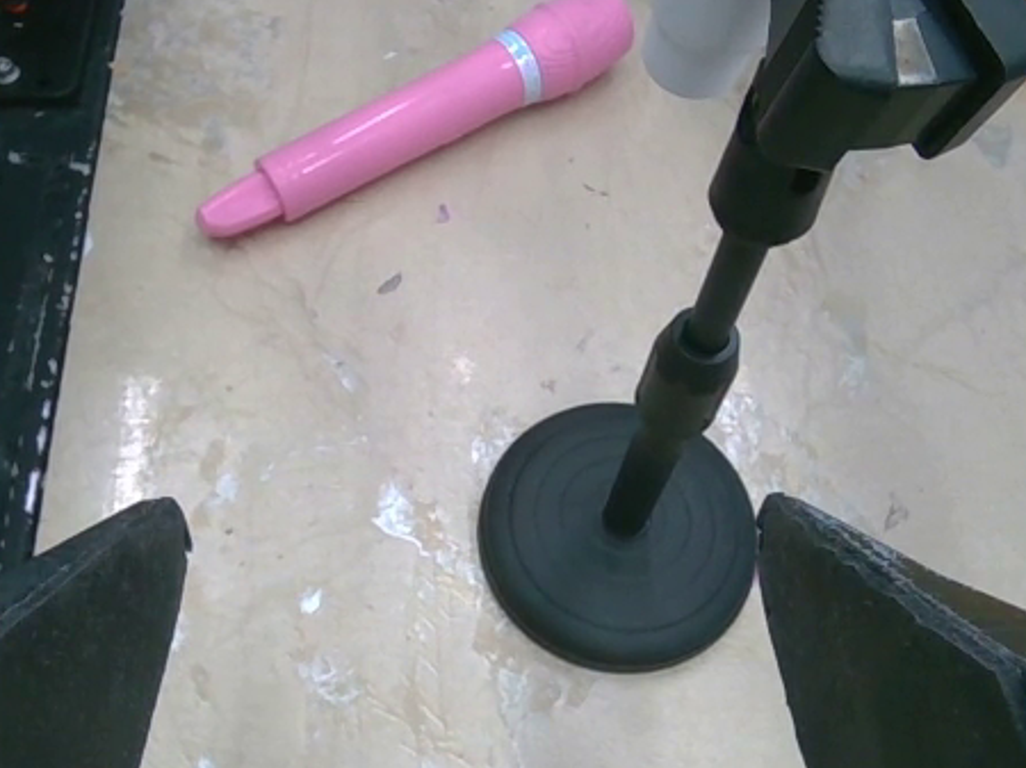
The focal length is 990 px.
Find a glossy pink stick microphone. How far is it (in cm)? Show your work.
Position in the image: (568, 35)
Opposite edges: (196, 214), (629, 15)
Apparent size = sqrt((629 - 196)**2 + (214 - 15)**2) = 477 px
Physical size ~ 23.2 cm
Distance from the camera = focal length * physical size / apparent size = 990 * 23.2 / 477 = 48.2 cm
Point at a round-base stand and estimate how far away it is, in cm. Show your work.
Position in the image: (623, 602)
Opposite edges: (488, 482), (743, 598)
Apparent size = sqrt((743 - 488)**2 + (598 - 482)**2) = 280 px
Physical size ~ 10.7 cm
Distance from the camera = focal length * physical size / apparent size = 990 * 10.7 / 280 = 37.8 cm
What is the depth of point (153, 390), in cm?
42.0
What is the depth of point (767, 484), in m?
0.412
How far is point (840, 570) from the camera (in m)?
0.115
